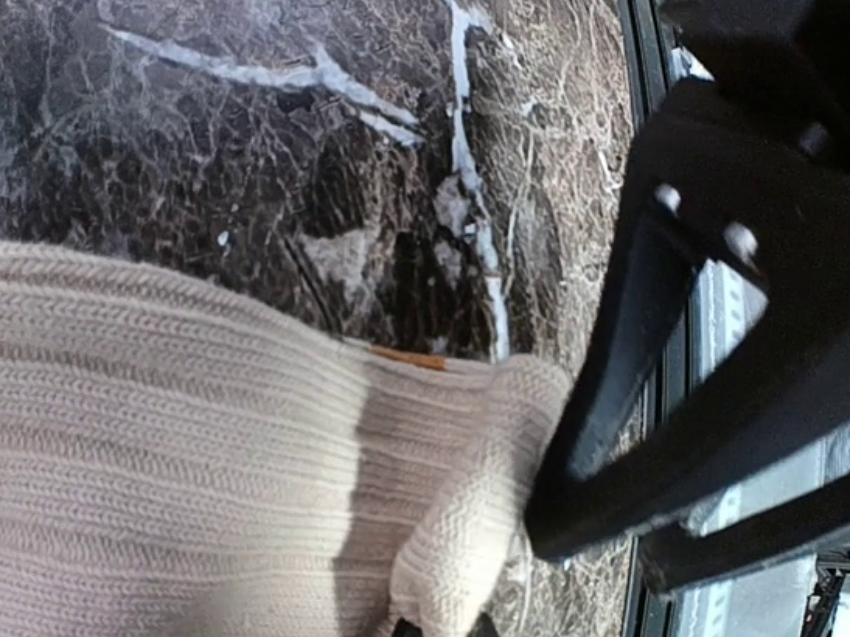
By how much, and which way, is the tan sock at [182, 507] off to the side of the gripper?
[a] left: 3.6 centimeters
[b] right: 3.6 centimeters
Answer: a
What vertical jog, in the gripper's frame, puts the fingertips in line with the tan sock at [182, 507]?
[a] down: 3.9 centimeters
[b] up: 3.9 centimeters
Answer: b
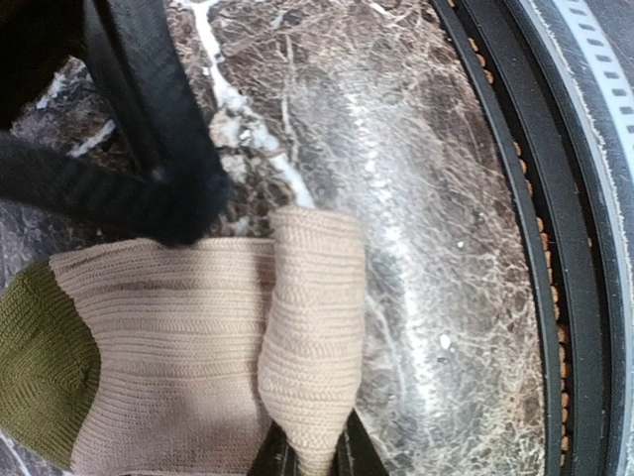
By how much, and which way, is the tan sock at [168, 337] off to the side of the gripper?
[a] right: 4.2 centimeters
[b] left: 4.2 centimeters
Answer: b
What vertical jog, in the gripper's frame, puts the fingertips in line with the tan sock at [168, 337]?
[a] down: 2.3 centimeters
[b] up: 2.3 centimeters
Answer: b
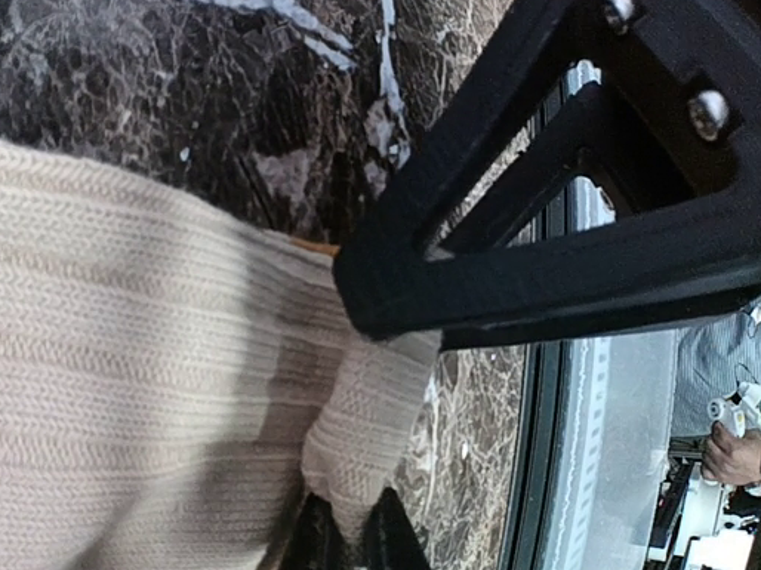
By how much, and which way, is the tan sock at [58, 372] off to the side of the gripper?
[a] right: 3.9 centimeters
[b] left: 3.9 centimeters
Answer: b
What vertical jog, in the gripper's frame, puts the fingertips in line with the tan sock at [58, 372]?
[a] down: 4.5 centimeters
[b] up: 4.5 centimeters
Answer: b
